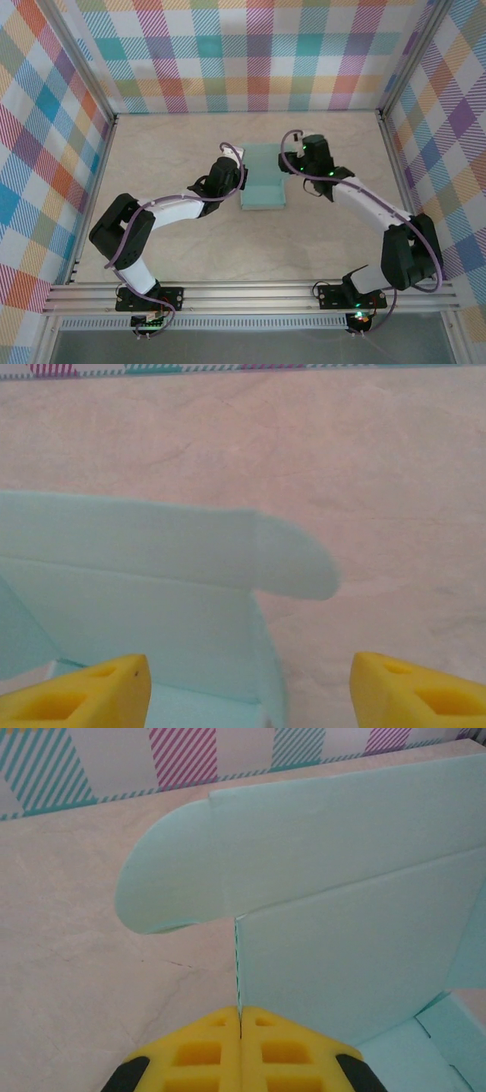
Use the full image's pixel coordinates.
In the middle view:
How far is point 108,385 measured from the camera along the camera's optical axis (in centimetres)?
46.5

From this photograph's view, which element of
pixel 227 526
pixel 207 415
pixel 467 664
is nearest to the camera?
pixel 227 526

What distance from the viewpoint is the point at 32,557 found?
0.161 m

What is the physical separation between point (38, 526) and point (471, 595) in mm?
283

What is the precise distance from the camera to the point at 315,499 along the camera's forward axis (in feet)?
1.031

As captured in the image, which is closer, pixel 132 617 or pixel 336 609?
pixel 132 617

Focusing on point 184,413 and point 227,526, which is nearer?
point 227,526

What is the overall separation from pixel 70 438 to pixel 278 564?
1.339ft

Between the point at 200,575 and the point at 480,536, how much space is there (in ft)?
0.799

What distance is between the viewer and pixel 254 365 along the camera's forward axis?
436 mm

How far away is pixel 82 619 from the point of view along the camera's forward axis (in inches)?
7.72

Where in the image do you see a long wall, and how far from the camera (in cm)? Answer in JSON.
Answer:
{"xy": [144, 595], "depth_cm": 16.4}

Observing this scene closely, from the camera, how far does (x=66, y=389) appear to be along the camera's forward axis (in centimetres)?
48.2

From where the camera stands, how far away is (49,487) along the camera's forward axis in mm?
394

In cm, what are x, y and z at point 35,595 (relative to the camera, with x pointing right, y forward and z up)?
(-11.6, 18.7, -2.8)

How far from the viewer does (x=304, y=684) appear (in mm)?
245

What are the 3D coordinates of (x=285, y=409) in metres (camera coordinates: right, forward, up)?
(0.048, 0.375, 0.153)

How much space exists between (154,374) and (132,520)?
0.412m
